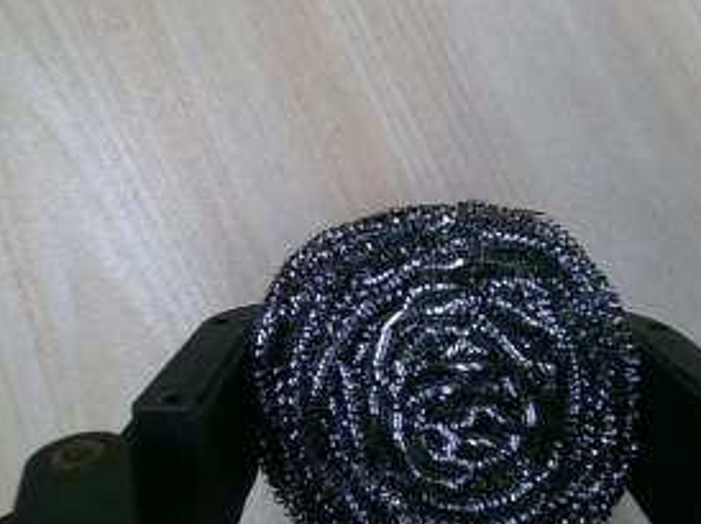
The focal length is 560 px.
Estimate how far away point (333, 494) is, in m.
0.067
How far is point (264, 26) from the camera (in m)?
0.119
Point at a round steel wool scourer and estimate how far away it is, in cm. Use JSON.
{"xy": [446, 359], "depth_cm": 6.4}
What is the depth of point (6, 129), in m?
0.120
